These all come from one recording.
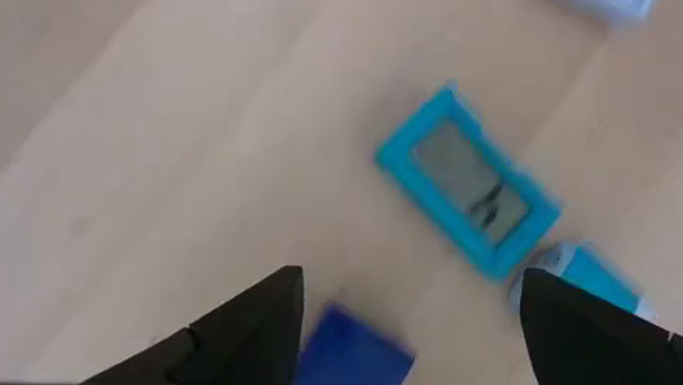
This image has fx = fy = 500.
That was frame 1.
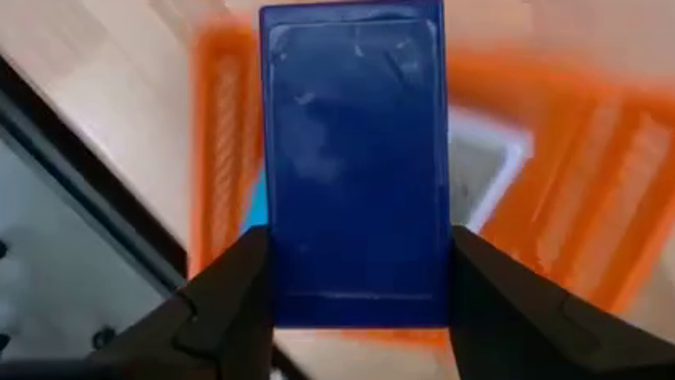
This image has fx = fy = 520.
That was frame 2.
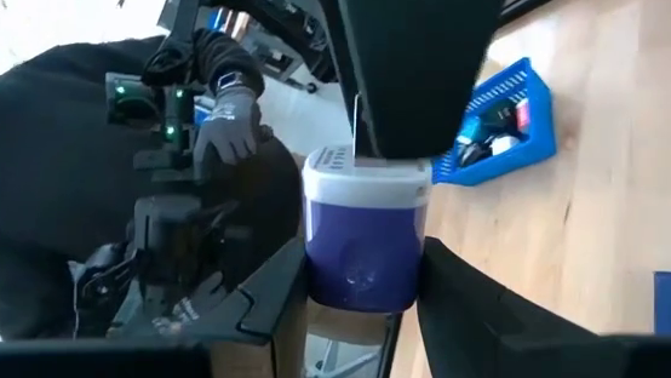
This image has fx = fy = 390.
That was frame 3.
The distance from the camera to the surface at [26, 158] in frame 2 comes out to 9.0in.
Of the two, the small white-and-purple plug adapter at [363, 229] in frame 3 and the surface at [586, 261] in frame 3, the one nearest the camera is the small white-and-purple plug adapter at [363, 229] in frame 3.
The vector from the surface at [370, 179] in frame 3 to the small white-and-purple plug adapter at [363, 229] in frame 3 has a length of 0.4in.
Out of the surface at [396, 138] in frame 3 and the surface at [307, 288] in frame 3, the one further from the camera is the surface at [307, 288] in frame 3.
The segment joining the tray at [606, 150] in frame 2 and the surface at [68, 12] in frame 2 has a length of 8.8in.
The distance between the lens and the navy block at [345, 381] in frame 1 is 6.4in.
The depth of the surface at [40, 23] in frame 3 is 95.3in.
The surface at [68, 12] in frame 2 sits 7.8in from the camera.
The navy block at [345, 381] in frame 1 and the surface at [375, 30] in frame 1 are 4.9in apart.
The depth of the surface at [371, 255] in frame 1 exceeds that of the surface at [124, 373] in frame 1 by 4.7in.
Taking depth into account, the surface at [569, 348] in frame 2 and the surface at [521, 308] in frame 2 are 0.4in apart.
